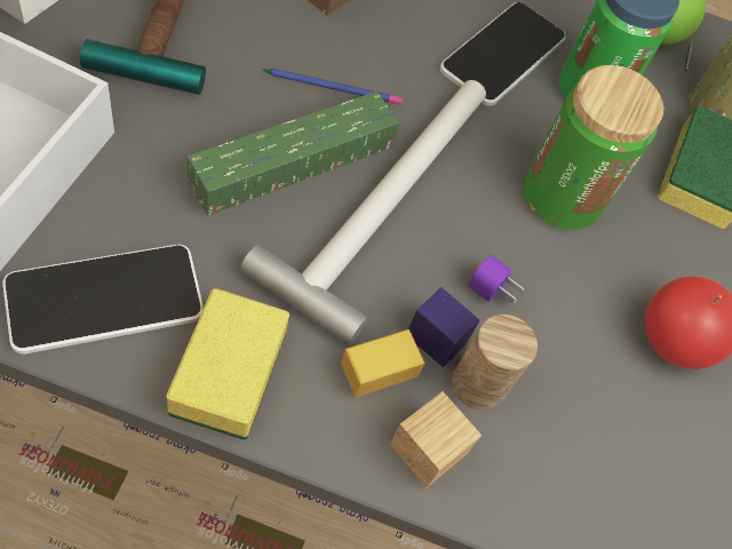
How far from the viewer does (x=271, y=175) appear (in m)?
0.78

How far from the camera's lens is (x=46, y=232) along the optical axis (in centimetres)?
75.0

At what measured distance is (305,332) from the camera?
742 millimetres

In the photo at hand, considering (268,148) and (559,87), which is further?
(559,87)

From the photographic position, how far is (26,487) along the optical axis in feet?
5.08

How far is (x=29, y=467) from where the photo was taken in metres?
1.57

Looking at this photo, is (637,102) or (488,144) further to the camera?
(488,144)

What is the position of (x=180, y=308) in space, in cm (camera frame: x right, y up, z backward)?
(-14.9, -2.7, -72.6)

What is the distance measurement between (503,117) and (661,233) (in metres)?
0.19

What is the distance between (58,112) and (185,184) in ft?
0.44

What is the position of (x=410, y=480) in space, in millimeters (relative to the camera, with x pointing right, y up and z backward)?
(34, -158, -692)

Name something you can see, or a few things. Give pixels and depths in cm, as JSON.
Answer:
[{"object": "jar", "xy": [593, 145], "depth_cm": 73.1}, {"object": "cylinder", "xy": [494, 361], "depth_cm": 66.2}, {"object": "hammer", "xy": [148, 54], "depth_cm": 82.9}, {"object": "plug", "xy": [493, 280], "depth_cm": 75.7}]

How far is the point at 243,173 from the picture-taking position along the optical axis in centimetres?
76.5

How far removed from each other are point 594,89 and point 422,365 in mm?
262

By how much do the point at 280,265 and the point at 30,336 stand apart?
201 mm

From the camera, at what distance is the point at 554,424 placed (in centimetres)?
73.5

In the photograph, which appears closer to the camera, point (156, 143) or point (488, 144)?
point (156, 143)

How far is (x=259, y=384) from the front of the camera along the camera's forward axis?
0.67 m
